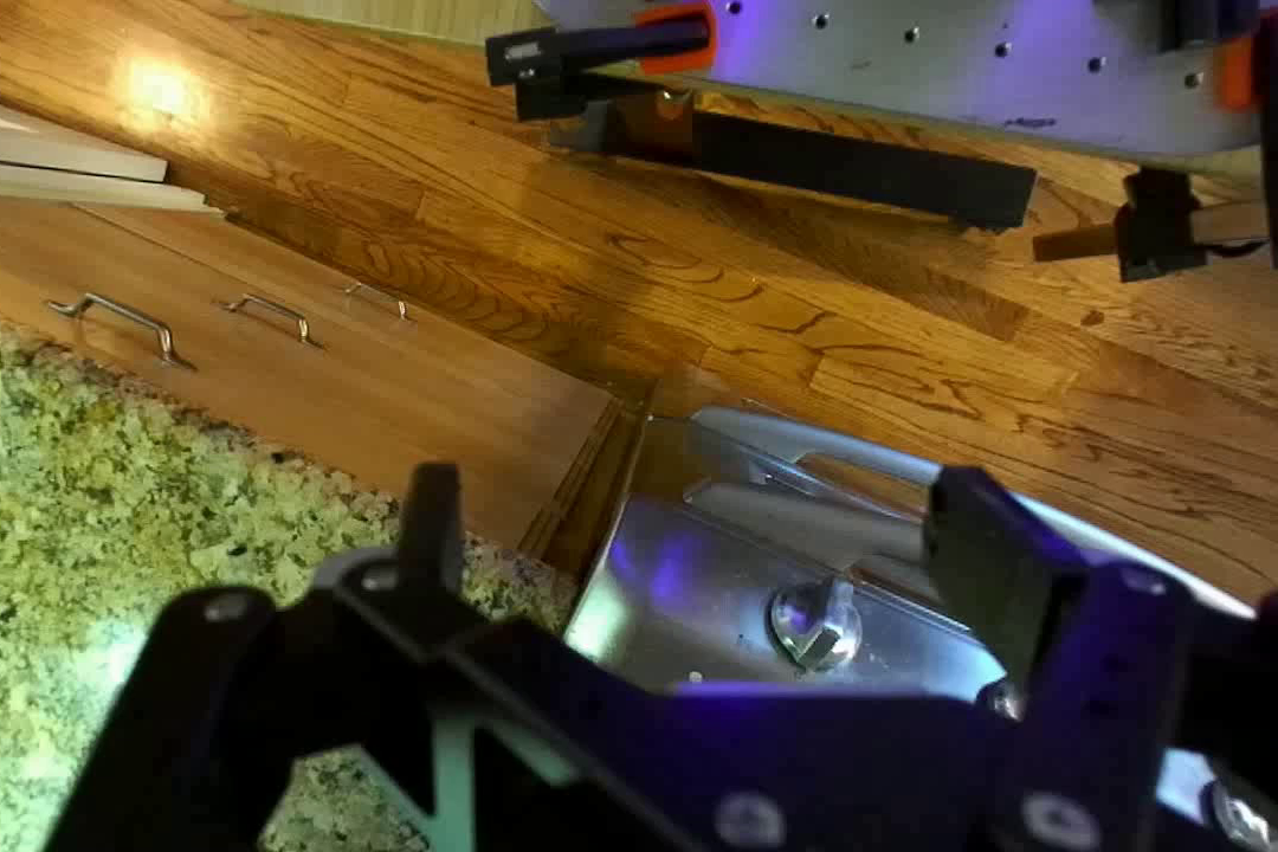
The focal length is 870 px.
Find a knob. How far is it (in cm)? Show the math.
Location: (815, 623)
Endpoints: (804, 584), (826, 670)
Apparent size = sqrt((826 - 804)**2 + (670 - 584)**2) = 89 px
True size ~ 4.8 cm
Distance = focal length * true size / apparent size = 870 * 4.8 / 89 = 46.9 cm
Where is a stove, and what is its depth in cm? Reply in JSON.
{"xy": [679, 592], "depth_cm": 49.7}
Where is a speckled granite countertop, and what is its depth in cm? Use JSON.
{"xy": [0, 510], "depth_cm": 55.6}
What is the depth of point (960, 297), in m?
1.38
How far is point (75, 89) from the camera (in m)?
1.60
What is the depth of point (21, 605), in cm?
56.7
